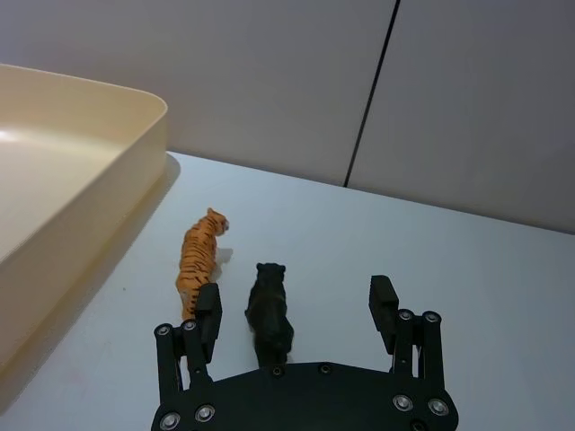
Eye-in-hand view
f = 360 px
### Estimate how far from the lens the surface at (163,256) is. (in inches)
Roughly 12.3 in.

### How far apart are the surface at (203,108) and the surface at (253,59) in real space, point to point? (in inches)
Roughly 3.4 in.

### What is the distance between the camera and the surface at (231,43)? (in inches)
Roughly 14.6 in.

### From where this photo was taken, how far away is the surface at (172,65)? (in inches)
Roughly 15.5 in.

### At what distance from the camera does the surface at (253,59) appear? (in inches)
Roughly 14.9 in.

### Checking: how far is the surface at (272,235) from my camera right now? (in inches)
Roughly 14.2 in.

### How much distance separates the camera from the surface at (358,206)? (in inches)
Roughly 16.5 in.

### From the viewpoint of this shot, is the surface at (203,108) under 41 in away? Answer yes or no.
Yes.

